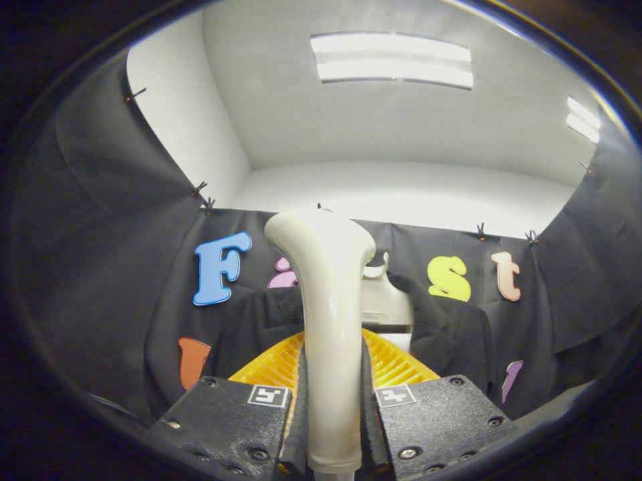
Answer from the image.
Find the distance between the garment steamer located at (328, 321) and the camera. Roughly is fine. 11 cm
From this vantage point, how far off is point (392, 280)? Roughly is fine. 30 cm
In this picture, how far from the camera is point (293, 250)? Roughly is fine. 14 cm
Which is closer: point (270, 257), point (246, 127)? point (270, 257)
hey which is further back, point (193, 256) or point (297, 151) point (297, 151)
What distance is point (372, 163) from the camera at? Roughly is fine. 171 cm
How much is the distance from the garment steamer located at (328, 321) to point (293, 250)? Roughly is fine. 6 cm
